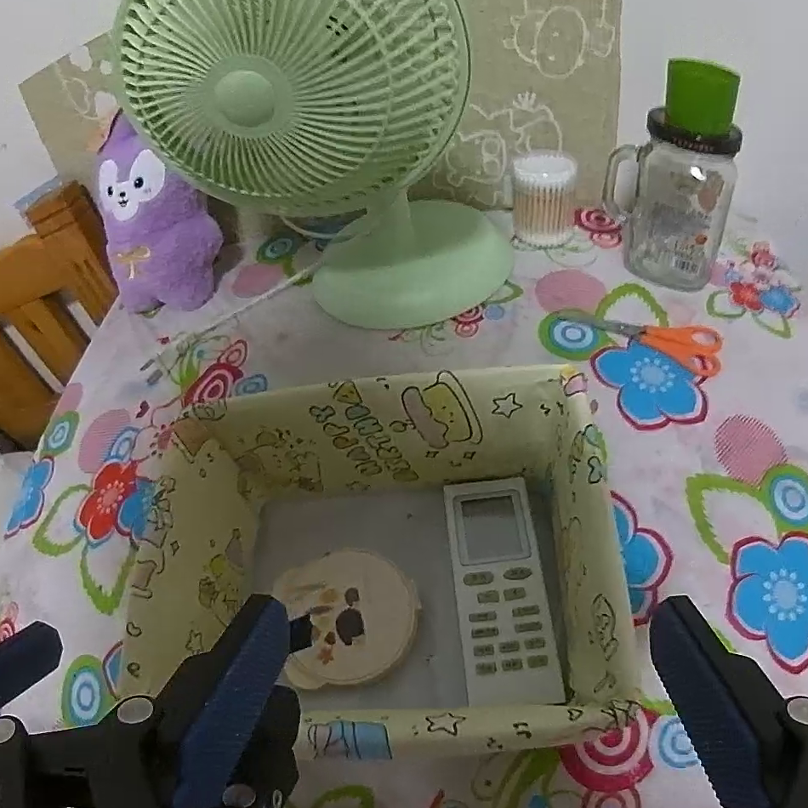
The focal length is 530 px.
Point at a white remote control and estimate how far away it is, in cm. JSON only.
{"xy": [512, 664], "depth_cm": 22.5}
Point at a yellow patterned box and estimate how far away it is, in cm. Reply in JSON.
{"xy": [403, 429], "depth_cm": 24.9}
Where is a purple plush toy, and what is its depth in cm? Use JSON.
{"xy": [162, 230], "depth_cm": 37.8}
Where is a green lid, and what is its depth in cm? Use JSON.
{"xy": [701, 92], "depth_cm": 25.8}
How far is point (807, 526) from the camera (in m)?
0.273
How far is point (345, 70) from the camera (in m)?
0.188
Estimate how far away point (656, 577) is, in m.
0.268
